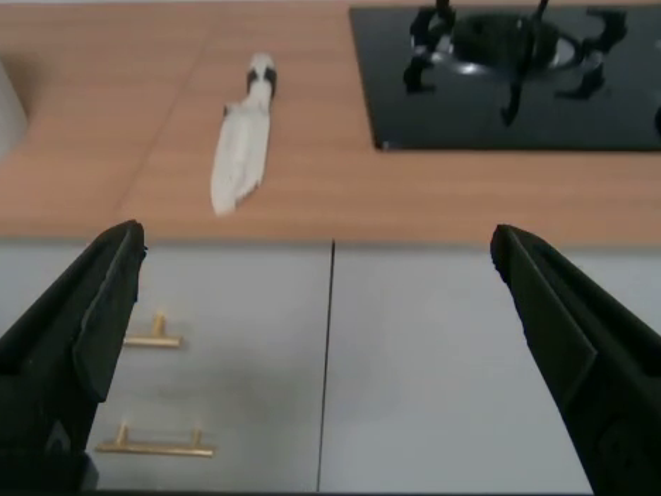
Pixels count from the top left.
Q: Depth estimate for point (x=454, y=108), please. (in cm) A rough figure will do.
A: 45
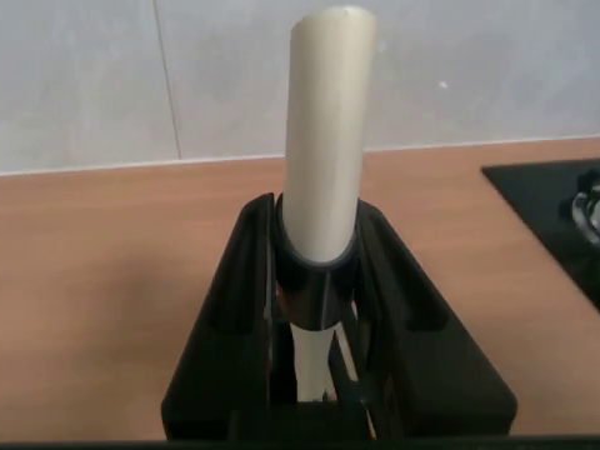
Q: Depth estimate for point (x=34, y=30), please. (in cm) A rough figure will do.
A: 54
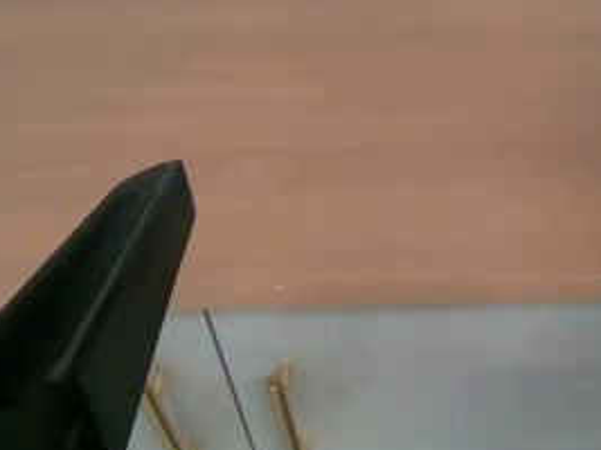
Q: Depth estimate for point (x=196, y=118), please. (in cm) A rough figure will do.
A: 54
